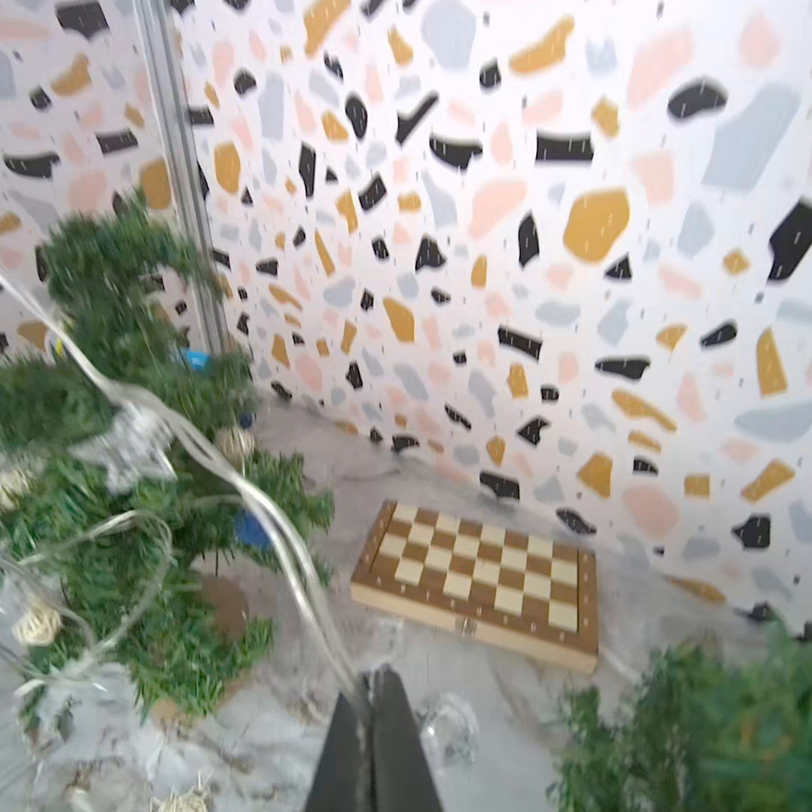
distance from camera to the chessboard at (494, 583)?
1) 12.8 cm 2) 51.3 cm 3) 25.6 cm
2
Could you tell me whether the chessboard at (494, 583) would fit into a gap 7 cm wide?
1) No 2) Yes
1
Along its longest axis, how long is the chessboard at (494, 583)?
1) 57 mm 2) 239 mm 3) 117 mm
2
